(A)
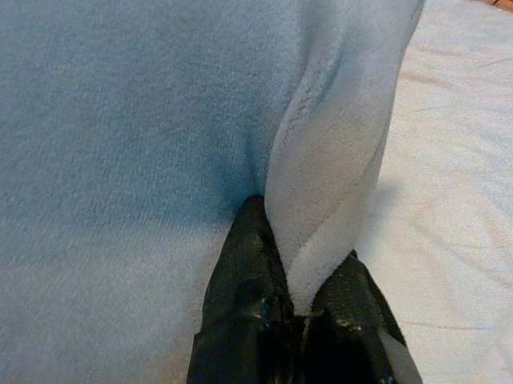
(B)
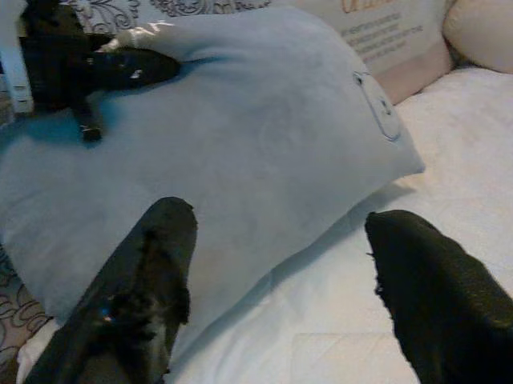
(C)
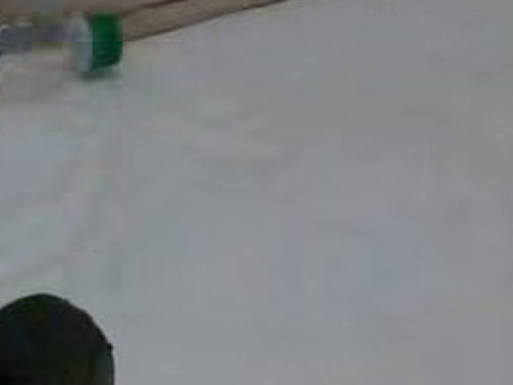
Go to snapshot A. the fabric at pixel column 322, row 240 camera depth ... 6.4 centimeters.
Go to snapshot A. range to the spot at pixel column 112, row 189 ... 8.3 centimeters.
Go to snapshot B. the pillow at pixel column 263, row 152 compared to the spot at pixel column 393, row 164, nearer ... The pillow at pixel column 263, row 152.
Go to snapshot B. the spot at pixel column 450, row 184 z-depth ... 44.2 centimeters.
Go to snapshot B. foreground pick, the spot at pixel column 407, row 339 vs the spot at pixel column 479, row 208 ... The spot at pixel column 407, row 339.
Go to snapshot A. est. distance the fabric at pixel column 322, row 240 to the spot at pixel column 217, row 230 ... 3.4 centimeters.
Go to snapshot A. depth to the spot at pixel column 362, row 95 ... 7.4 centimeters.
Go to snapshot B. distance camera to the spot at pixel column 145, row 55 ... 24.3 centimeters.
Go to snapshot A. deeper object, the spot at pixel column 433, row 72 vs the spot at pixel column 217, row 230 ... The spot at pixel column 433, row 72.
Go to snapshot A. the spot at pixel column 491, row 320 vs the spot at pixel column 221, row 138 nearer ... The spot at pixel column 221, row 138.
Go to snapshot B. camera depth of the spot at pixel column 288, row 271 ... 32.3 centimeters.
